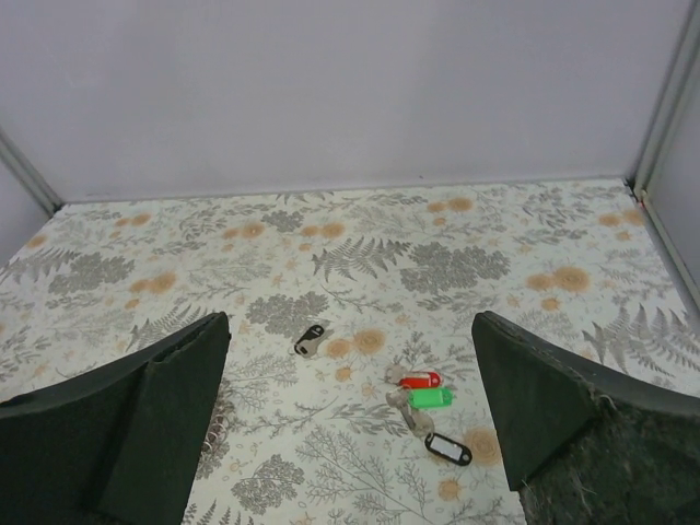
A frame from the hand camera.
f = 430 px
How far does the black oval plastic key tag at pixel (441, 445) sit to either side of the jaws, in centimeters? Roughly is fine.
9 cm to the right

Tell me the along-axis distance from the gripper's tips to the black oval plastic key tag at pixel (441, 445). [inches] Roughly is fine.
2 in

